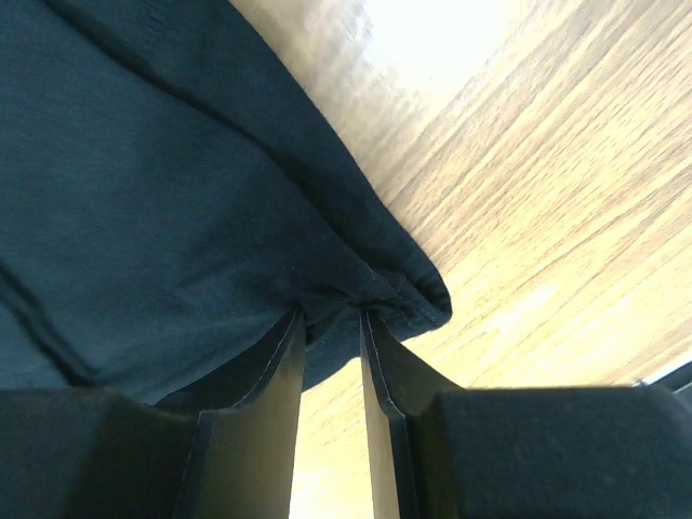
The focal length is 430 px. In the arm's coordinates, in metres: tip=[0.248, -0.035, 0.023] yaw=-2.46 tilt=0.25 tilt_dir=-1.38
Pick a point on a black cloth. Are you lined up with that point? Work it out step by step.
Black cloth: at (184, 202)
Where the gripper would land: (329, 303)
Error right in the picture ≈ -0.042 m
Error up in the picture ≈ 0.043 m
Picture right, in the arm's axes = (cos(yaw), sin(yaw)) = (cos(-2.46), sin(-2.46)) = (-0.777, -0.630)
Picture up, in the arm's axes = (-sin(yaw), cos(yaw)) = (0.630, -0.777)
Move = error right × picture right + error up × picture up = -0.042 × (-0.777, -0.630) + 0.043 × (0.630, -0.777) = (0.060, -0.007) m
Goal = tip + move = (0.248, -0.035) + (0.060, -0.007) = (0.308, -0.042) m
Length of the move = √(0.060² + (-0.007)²) = 0.060 m
Lined up (within 0.02 m)? 0.060 ≥ 0.02, so no
